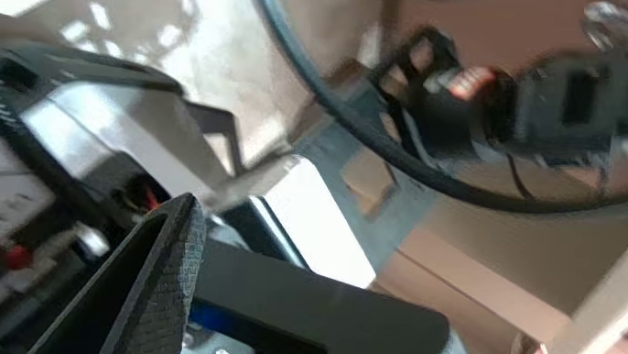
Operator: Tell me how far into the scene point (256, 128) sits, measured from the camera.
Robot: 125.6 cm
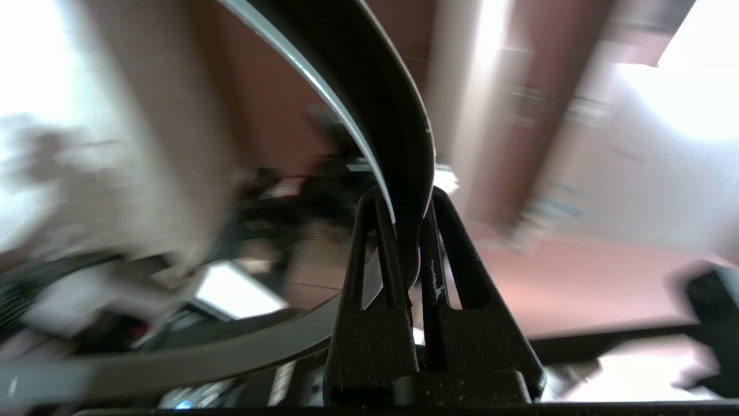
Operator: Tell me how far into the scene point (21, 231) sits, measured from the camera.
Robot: 68.6 cm
